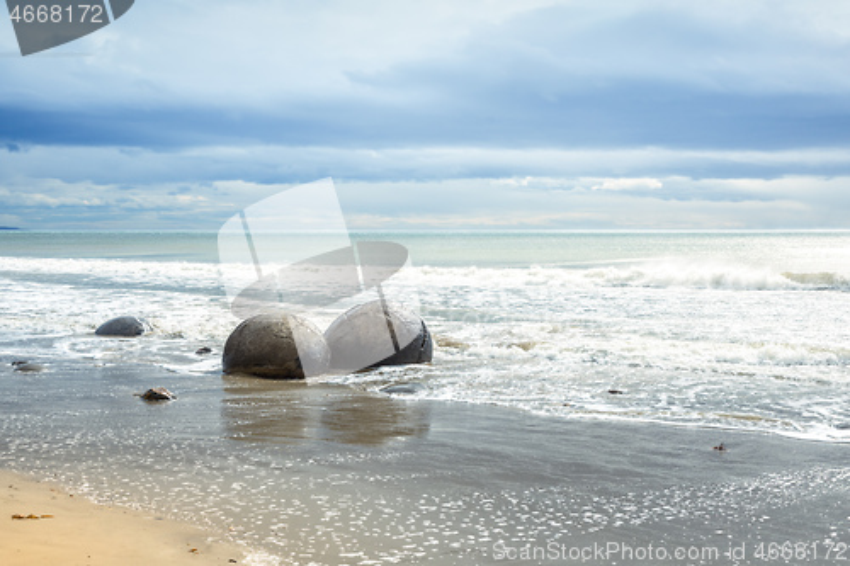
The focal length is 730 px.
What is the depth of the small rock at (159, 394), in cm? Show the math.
Edge pixels: (137, 394), (174, 394)
Physical span ≈ 38.4 cm
Span in pixels = 174 - 137 = 37 px
Depth = focal length · physical span / span in pixels = 730 · 38.4 / 37 = 757.6 cm
